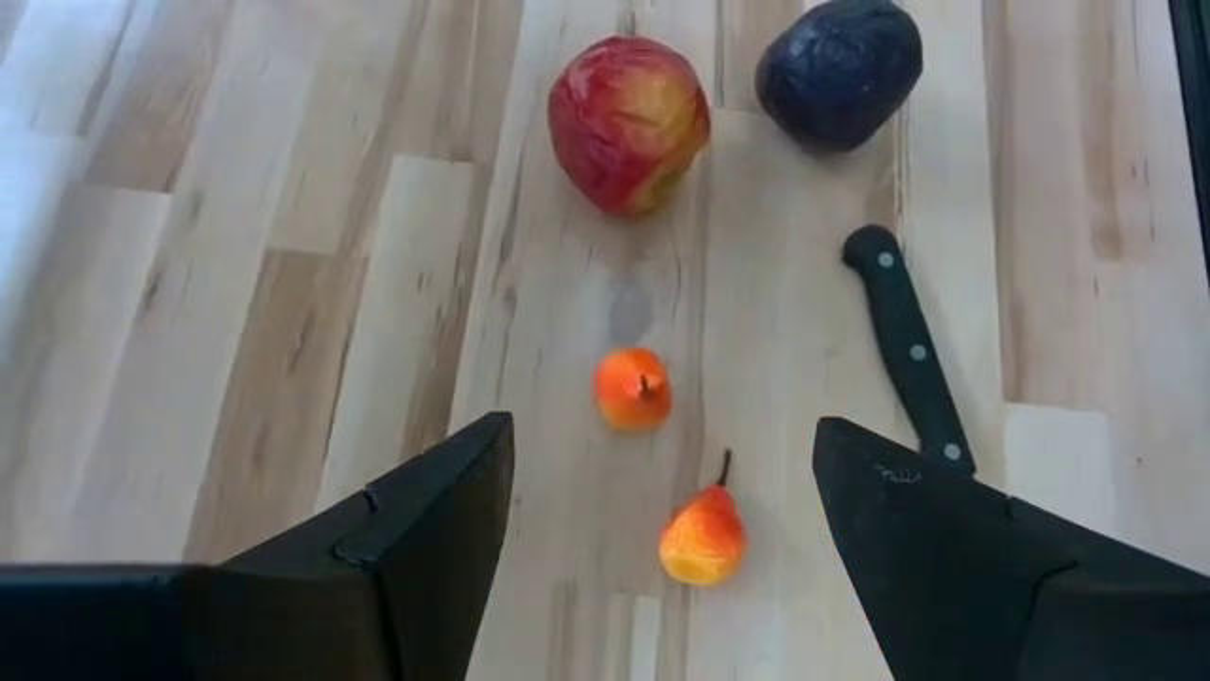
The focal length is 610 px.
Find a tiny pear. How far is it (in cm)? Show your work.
Position in the image: (702, 538)
Opposite edges: (687, 503), (745, 549)
Size in the image = √((745 - 687)² + (549 - 503)²) = 74 px
Real size ≈ 2.4 cm
Depth = focal length × real size / size in the image = 610 × 2.4 / 74 = 19.8 cm
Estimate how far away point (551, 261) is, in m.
0.256
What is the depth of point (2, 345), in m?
0.238
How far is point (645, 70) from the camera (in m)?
0.213
